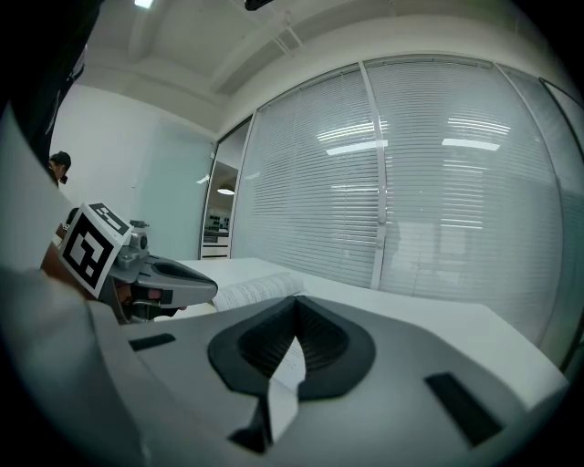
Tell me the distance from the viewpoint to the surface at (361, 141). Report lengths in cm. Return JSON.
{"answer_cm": 58.7}
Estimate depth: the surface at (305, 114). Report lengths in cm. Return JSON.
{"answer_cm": 82.9}
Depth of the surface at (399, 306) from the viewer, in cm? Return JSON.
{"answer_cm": 34.0}
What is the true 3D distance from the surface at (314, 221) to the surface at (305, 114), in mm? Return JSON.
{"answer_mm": 807}
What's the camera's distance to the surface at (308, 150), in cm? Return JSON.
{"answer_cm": 78.0}
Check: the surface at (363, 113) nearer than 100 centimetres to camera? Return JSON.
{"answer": true}
